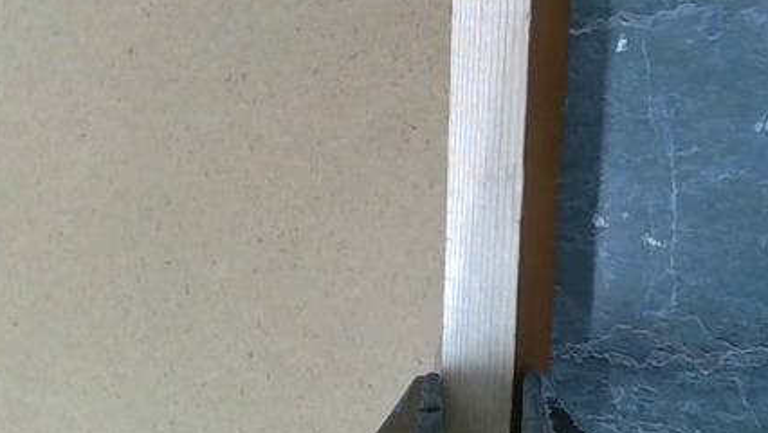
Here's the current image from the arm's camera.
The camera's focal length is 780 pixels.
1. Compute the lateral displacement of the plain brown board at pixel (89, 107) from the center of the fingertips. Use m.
0.096 meters left.
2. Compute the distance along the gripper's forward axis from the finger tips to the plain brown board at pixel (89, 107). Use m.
Approximately 0.073 meters.
